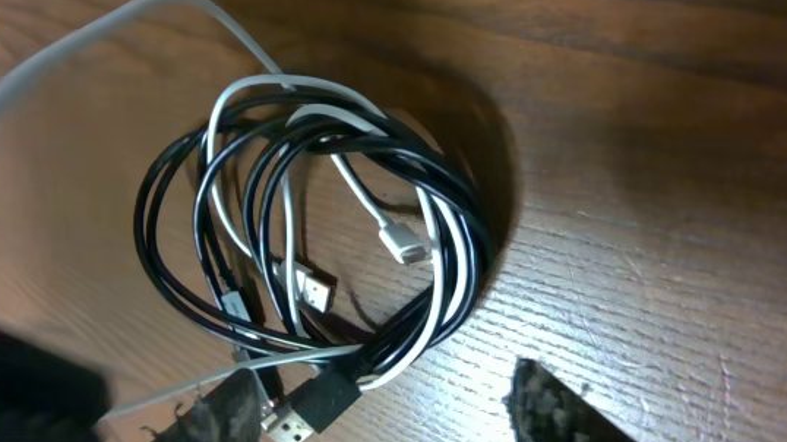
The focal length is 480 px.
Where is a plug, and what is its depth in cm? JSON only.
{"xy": [315, 404], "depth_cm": 16.2}
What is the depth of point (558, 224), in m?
0.140
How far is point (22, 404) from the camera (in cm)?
9.3
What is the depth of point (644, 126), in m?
0.124
